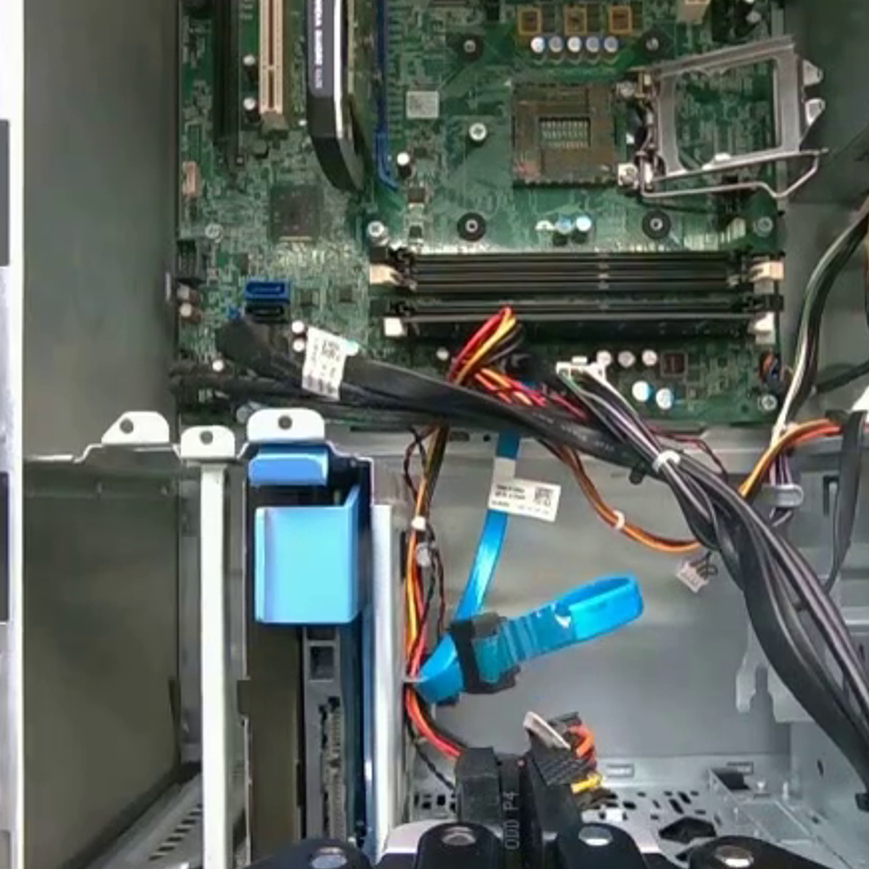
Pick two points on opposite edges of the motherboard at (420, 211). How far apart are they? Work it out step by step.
True span ~ 24.3 cm
Opposite edges: (179, 211), (776, 211)
Apparent span = 776 - 179 = 597 px
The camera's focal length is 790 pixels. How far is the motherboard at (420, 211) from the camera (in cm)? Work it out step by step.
Distance from the camera = focal length * true span / apparent span = 790 * 24.3 / 597 = 32.2 cm
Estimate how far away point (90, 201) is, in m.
0.24
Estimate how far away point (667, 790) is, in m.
0.32
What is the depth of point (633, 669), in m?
0.33
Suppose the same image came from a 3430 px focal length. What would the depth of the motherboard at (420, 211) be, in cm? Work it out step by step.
Distance from the camera = focal length * true span / apparent span = 3430 * 24.3 / 597 = 139.6 cm
